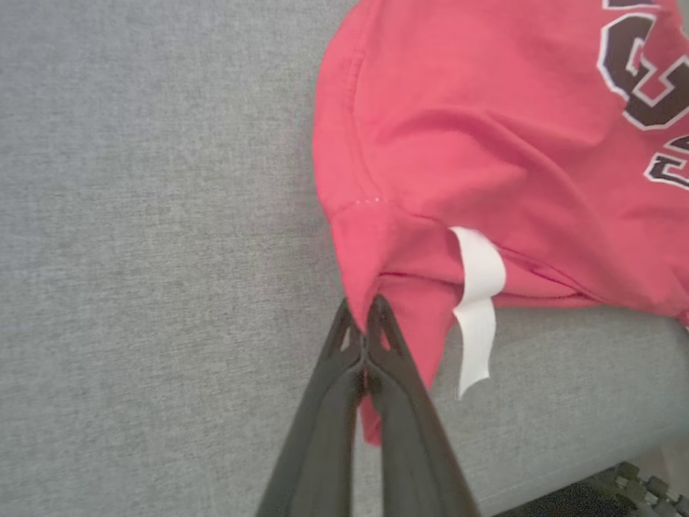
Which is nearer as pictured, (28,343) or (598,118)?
(28,343)

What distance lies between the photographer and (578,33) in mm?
174

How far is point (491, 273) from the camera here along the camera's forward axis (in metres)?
0.13

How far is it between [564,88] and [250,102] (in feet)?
0.53

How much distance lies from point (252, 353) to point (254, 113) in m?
0.11

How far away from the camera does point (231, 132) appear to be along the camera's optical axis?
0.16 metres

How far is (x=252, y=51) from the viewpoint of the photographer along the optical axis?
0.585ft

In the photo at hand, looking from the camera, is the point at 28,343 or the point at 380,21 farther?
the point at 380,21

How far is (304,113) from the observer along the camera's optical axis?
0.17m

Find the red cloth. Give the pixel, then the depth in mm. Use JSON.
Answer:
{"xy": [479, 143], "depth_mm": 152}

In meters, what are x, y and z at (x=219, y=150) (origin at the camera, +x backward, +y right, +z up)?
(-0.160, -0.055, 0.048)

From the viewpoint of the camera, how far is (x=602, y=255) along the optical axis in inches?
6.53

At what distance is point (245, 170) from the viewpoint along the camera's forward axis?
160mm

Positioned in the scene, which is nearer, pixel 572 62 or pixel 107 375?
pixel 107 375

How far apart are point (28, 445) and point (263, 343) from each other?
3.50 inches

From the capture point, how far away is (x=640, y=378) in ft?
0.65

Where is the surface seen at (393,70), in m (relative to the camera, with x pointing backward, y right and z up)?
(-0.165, 0.023, 0.088)

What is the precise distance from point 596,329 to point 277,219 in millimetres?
188
